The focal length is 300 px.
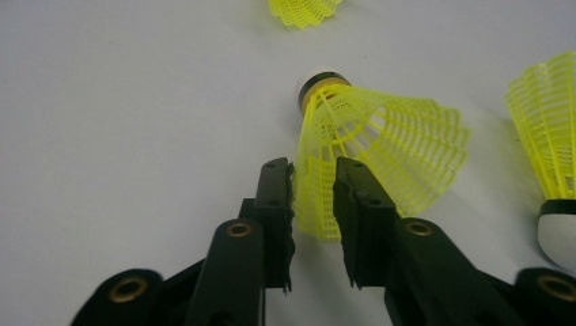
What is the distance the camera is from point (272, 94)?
0.165 meters

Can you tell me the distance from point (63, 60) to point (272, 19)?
13.1cm

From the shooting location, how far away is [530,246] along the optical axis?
0.124 meters

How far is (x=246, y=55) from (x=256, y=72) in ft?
0.055

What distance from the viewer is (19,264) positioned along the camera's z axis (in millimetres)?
114

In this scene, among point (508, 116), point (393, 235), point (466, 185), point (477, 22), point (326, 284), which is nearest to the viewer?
point (393, 235)

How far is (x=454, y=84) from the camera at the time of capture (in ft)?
0.572

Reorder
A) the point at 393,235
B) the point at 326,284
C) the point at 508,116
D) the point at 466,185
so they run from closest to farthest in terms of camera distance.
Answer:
1. the point at 393,235
2. the point at 326,284
3. the point at 466,185
4. the point at 508,116

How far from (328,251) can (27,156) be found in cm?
14.6

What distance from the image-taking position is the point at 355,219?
7.4 cm

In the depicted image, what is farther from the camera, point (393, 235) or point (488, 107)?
point (488, 107)

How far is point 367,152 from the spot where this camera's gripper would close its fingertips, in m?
0.033

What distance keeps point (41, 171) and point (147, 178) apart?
4.9cm

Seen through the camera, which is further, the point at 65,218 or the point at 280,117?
the point at 280,117

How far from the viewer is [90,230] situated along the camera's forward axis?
122 mm

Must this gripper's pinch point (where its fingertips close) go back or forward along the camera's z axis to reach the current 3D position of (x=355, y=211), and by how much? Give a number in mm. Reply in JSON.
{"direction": "back", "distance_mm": 39}

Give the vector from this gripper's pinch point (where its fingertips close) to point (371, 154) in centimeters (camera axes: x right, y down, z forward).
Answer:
(2.8, -1.0, 1.8)

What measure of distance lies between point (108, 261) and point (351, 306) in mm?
96

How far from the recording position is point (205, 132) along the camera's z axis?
14.9 cm

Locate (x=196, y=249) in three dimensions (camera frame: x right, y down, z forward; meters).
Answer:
(-0.037, 0.035, 0.119)

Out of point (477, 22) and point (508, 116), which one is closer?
point (508, 116)

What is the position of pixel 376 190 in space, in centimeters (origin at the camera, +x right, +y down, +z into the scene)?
(2.3, 0.7, 7.7)

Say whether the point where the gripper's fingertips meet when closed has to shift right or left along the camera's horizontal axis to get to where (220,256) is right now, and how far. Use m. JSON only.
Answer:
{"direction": "left", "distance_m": 0.022}

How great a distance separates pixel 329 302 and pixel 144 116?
12.6cm

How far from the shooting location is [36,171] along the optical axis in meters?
0.135

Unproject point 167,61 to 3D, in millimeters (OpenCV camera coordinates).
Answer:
(-71, -60, 176)

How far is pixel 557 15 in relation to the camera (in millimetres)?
217
